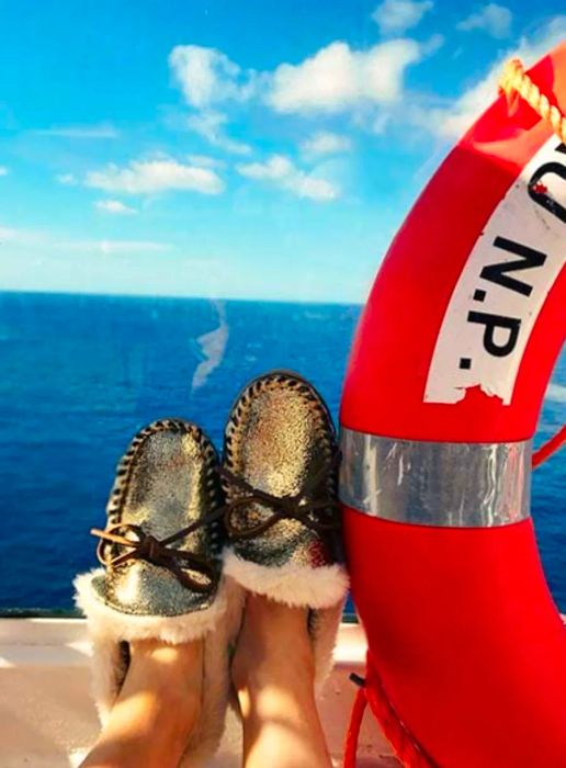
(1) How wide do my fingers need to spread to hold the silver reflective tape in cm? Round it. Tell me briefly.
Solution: The silver reflective tape: about 5 centimetres.
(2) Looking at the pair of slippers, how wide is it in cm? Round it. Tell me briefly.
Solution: 18 centimetres or so.
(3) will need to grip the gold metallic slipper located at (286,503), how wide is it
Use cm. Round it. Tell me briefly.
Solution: 8 centimetres wide.
